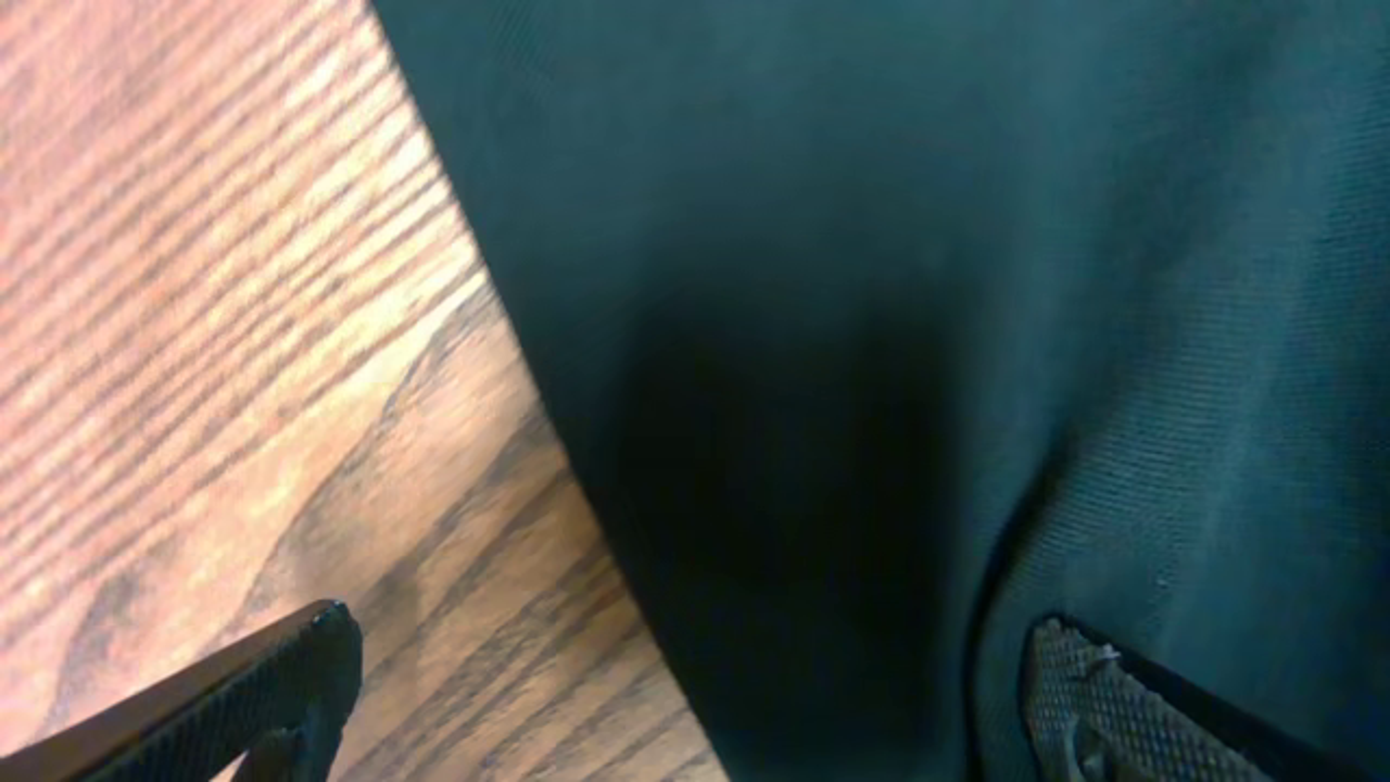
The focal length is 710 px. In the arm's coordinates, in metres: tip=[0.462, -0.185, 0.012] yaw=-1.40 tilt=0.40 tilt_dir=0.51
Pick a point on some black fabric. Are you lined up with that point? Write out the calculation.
Black fabric: pixel (934, 253)
Going straight down, the gripper lands at: (704, 602)
Gap right in the image ≈ 0.033 m
Gap up in the image ≈ 0.053 m
Image right, in the arm's axes = (cos(yaw), sin(yaw)) = (cos(-1.40), sin(-1.40)) = (0.170, -0.985)
Image up, in the arm's axes = (-sin(yaw), cos(yaw)) = (0.985, 0.170)
Move = gap right * image right + gap up * image up = 0.033 * (0.170, -0.985) + 0.053 * (0.985, 0.170) = (0.058, -0.023) m
Target = tip + move = (0.462, -0.185) + (0.058, -0.023) = (0.520, -0.208) m
Distance to move = sqrt(0.058^2 + (-0.023)^2) = 0.062 m
Lined up (within 0.02 m)? 0.062 >= 0.02, so no
